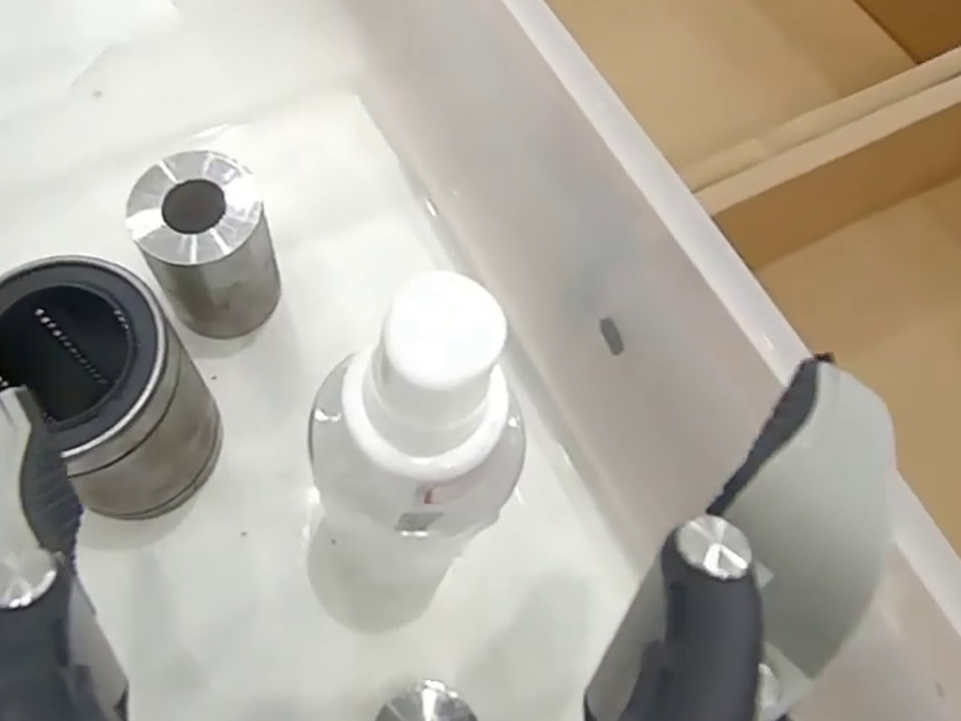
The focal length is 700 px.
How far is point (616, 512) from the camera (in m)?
0.208
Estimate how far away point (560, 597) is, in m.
0.204
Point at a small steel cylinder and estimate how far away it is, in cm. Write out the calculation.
Location: (205, 243)
Edges: (167, 156), (253, 329)
Apparent span = sqrt((253 - 167)^2 + (329 - 156)^2) = 193 px
Physical span: about 5.8 cm
Distance from the camera = focal length * physical span / apparent span = 700 * 5.8 / 193 = 21.0 cm
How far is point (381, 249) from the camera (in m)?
0.247
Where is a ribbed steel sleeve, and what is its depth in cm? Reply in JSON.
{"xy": [144, 437], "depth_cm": 15.8}
